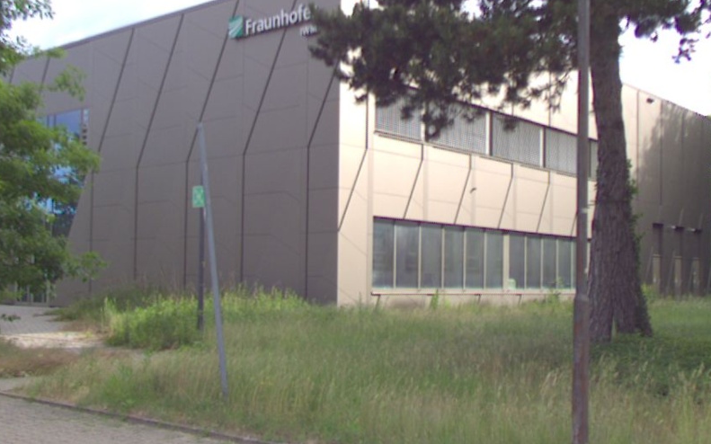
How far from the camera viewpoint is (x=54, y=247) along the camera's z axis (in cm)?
1456

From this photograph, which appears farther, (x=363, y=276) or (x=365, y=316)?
(x=363, y=276)

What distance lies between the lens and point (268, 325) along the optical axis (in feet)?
63.0

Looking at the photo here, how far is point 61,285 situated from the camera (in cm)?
1499

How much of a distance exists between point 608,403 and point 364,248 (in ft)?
54.9

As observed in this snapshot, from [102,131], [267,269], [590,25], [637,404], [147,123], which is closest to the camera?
[590,25]

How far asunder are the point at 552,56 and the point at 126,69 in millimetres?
24546

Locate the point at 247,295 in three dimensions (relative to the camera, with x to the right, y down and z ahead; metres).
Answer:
(-2.91, 1.93, 24.09)

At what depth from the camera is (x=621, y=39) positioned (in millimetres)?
9547

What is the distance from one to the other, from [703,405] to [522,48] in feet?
14.6

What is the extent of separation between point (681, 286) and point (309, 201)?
26.0 metres

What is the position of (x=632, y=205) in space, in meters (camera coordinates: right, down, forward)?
(4.34, -0.25, 14.19)

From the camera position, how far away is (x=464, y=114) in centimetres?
1193

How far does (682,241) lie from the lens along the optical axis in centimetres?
4484

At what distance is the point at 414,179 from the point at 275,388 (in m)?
19.6

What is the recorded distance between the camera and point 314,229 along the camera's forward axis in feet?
83.8

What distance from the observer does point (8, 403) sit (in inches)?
388

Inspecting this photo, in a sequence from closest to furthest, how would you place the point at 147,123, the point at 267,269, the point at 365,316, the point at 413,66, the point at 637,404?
1. the point at 637,404
2. the point at 413,66
3. the point at 365,316
4. the point at 267,269
5. the point at 147,123

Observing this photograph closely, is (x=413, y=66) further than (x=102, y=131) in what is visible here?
No

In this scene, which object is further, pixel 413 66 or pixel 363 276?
pixel 363 276

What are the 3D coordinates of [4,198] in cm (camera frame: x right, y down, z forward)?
(-536, -35, 1356)

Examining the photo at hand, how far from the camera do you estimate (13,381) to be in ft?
40.2

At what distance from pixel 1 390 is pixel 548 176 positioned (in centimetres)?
2631
